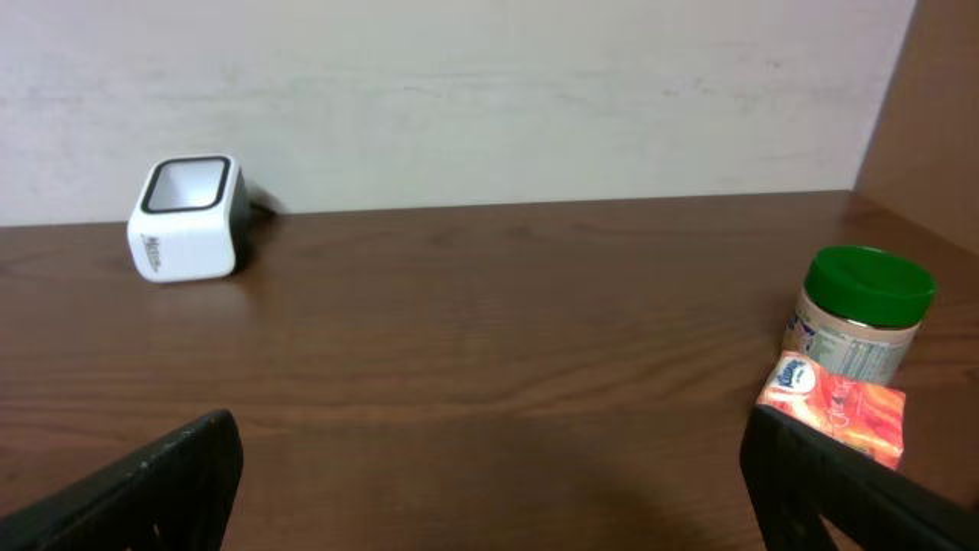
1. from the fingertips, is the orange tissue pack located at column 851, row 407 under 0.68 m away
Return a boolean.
true
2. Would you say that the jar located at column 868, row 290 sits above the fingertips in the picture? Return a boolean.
true
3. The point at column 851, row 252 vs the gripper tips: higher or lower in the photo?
higher
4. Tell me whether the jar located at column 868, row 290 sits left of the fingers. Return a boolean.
false
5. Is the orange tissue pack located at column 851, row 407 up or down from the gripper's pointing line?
down
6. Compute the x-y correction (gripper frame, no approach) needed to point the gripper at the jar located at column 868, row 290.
right by 23.5 cm, down by 6.4 cm
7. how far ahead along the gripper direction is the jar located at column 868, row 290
20.1 cm
